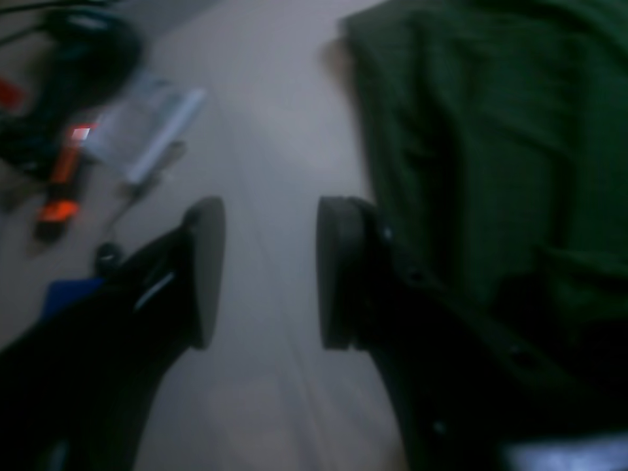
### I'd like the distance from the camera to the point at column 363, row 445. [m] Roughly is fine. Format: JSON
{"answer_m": 0.23}

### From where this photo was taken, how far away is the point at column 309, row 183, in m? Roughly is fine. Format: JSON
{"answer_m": 0.30}

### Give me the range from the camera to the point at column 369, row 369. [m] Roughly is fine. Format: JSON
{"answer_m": 0.25}

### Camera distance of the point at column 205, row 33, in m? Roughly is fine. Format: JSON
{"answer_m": 0.40}

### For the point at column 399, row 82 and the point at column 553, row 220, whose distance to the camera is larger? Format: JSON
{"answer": "point at column 399, row 82"}

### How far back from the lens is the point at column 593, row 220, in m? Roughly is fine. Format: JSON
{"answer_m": 0.24}

